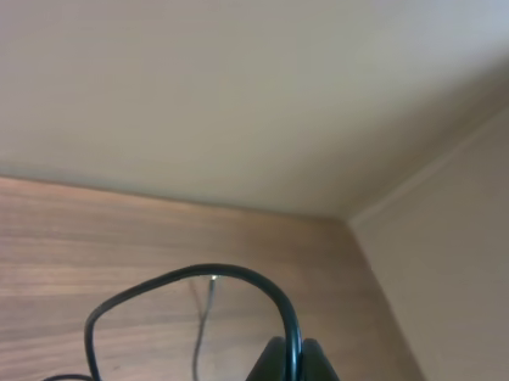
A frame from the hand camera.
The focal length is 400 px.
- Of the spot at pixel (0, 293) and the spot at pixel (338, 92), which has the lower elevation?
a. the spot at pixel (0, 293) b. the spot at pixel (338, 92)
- a.
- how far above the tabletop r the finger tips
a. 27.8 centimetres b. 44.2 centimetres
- b.
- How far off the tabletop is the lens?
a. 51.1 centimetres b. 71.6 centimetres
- a.
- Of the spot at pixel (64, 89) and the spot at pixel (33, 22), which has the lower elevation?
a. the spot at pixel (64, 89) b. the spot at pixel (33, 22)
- a.
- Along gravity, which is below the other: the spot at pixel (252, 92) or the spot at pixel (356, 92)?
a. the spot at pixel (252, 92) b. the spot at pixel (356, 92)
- a.
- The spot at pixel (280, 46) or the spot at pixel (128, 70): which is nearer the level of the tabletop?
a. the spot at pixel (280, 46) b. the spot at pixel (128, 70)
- b.
